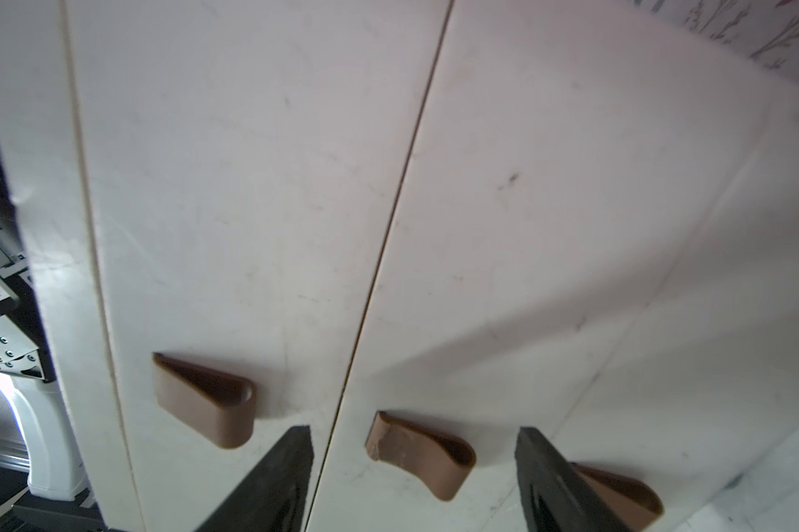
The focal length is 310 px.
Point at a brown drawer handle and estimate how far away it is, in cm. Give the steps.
Position in the image: (430, 453)
Endpoints: (373, 423), (465, 478)
Span in the image = √((465 - 373)² + (478 - 423)²) = 107 px
Physical span ≈ 3.7 cm
Depth = focal length × physical span / span in the image = 310 × 3.7 / 107 = 10.7 cm
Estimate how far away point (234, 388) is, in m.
0.104
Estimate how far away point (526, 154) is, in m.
0.073
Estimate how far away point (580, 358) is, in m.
0.097
